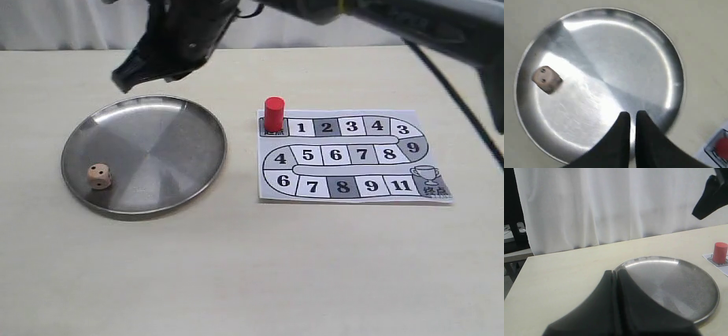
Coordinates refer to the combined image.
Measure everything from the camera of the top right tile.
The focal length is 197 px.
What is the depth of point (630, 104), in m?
0.31
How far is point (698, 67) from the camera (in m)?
0.34
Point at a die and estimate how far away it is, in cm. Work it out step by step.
Pixel: (547, 79)
Opposite edges: (537, 69), (557, 89)
Apparent span = sqrt((557 - 537)^2 + (89 - 69)^2) = 28 px
True span: about 4.2 cm
Distance = focal length * true span / apparent span = 197 * 4.2 / 28 = 29.6 cm
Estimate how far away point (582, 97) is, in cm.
31.0
